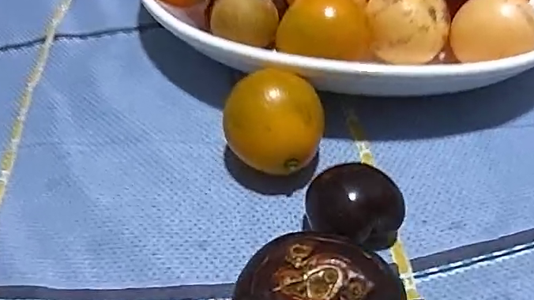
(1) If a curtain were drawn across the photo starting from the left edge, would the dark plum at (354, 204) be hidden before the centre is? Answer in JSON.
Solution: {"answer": "no"}
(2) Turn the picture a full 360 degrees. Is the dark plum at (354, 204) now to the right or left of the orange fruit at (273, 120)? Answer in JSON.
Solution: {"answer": "right"}
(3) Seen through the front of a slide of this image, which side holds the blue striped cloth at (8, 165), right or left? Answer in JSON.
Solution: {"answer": "left"}
